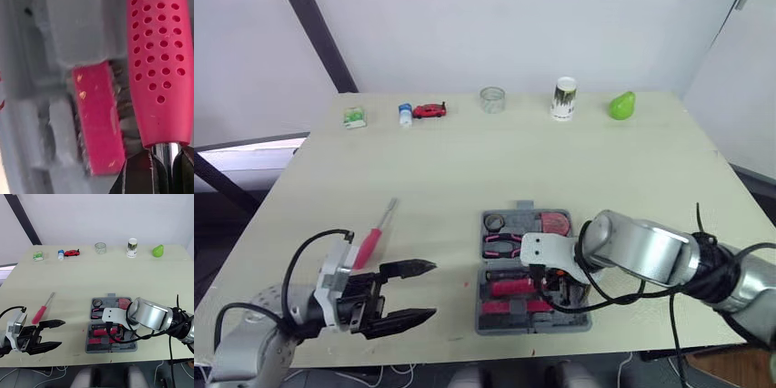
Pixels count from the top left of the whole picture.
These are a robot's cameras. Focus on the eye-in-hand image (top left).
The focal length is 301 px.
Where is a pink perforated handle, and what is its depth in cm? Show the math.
Position in the image: (161, 41)
Edge pixels: (128, 52), (193, 50)
Apparent size = sqrt((193 - 128)**2 + (52 - 50)**2) = 65 px
Real size ~ 2.2 cm
Depth = focal length * real size / apparent size = 301 * 2.2 / 65 = 10.2 cm
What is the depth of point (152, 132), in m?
0.092
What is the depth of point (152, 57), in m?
0.096
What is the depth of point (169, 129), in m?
0.091
